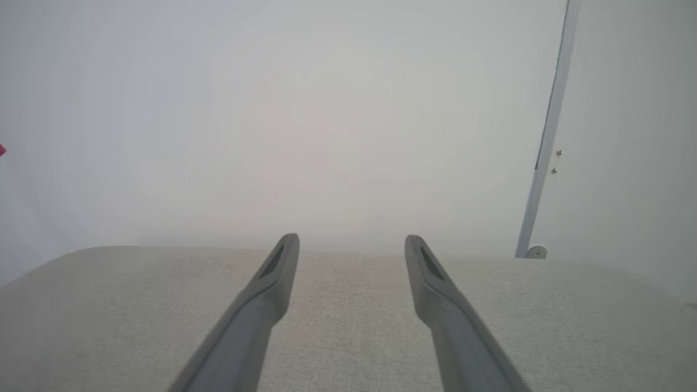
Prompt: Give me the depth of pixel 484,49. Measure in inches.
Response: approx. 18.0 in

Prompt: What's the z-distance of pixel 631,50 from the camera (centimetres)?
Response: approx. 44.9 cm

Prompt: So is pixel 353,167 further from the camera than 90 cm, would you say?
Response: no

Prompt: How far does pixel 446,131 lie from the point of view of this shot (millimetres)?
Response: approx. 508 mm

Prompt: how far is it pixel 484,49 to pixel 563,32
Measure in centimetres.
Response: approx. 14.0 cm

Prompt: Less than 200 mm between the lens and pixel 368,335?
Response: no

